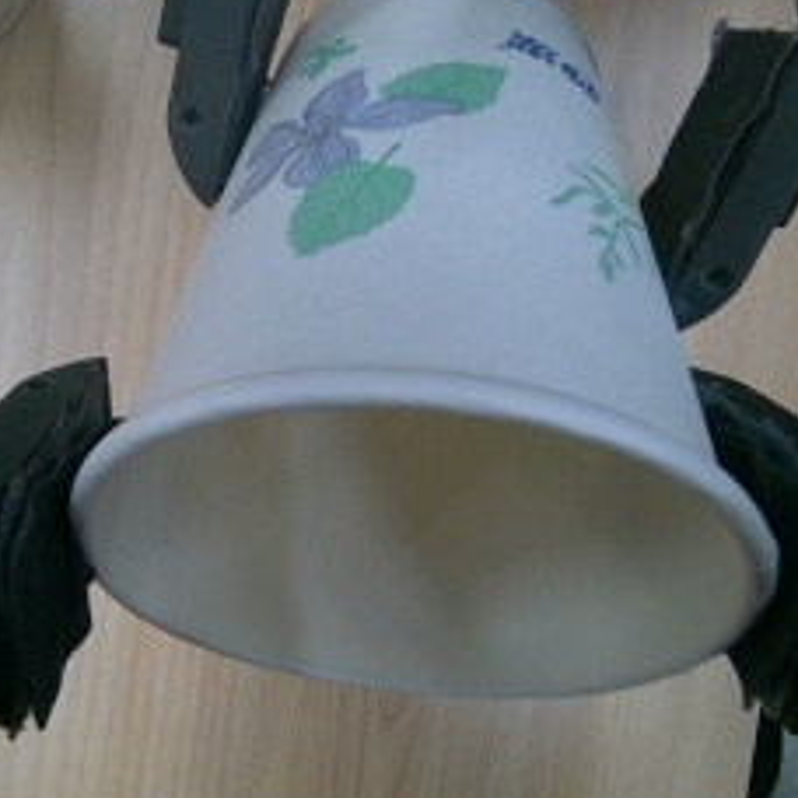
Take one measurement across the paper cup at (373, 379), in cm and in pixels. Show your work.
Actual span ≈ 5.7 cm
Opposite edges: (75, 491), (655, 275)
Apparent span = √((655 − 75)² + (491 − 275)²) = 619 px
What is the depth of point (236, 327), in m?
0.062
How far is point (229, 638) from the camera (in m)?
0.090
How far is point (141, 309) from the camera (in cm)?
22.1
